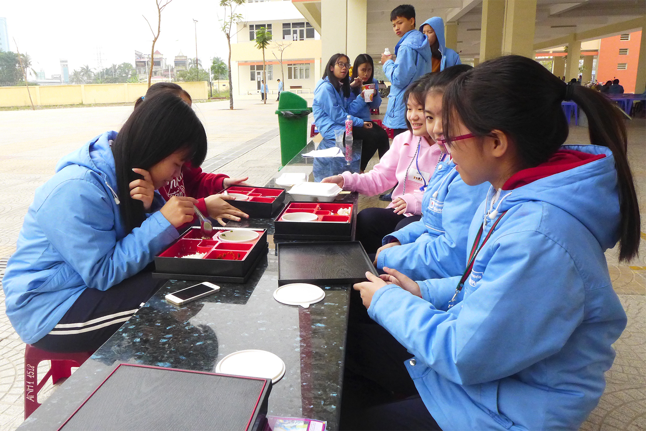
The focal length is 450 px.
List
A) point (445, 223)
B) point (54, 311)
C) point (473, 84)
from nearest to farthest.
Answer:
point (473, 84) < point (54, 311) < point (445, 223)

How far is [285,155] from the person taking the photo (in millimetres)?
6246

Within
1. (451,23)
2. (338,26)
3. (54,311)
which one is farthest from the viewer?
(451,23)

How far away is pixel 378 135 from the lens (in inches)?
215

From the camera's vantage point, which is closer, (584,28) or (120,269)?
(120,269)

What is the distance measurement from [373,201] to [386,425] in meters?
3.55

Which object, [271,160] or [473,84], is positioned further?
[271,160]

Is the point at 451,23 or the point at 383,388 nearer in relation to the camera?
the point at 383,388

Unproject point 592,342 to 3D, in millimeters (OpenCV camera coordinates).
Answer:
(546, 258, 916)

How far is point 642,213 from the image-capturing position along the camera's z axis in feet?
13.3

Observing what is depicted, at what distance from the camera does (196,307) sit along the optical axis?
3.81ft

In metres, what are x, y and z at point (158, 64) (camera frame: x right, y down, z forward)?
(-12.61, -11.58, 34.59)

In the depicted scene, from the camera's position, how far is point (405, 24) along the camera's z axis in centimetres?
485

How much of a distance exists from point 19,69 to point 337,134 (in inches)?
1421

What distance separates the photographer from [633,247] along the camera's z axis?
0.93m

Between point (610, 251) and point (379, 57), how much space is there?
980 inches

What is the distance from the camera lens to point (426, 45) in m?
4.75

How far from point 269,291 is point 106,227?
22.7 inches

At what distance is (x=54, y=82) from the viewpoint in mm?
35438

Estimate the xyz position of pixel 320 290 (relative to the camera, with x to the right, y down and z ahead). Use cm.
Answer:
(-1, 20, 123)

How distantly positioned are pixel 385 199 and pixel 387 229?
1662 mm

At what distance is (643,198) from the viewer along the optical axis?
4.55m

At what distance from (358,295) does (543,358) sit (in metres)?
1.00
